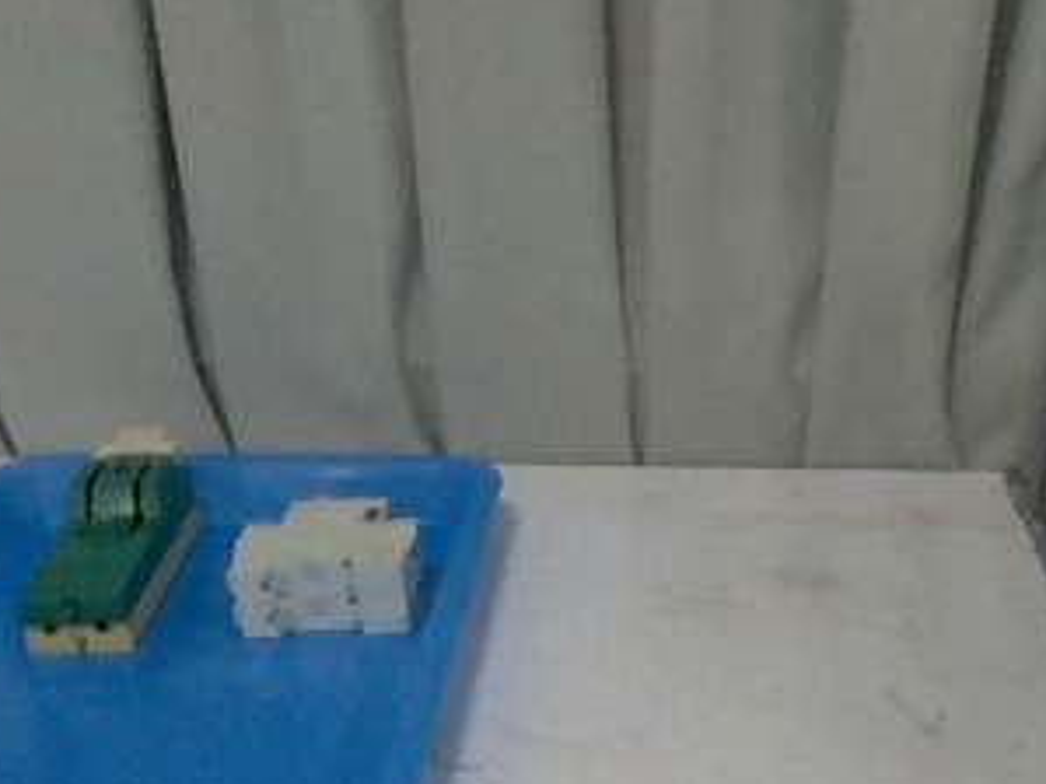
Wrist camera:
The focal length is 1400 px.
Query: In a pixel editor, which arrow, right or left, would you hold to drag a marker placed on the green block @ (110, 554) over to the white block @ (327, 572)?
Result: right
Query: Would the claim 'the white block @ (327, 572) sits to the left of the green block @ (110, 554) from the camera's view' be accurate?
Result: no
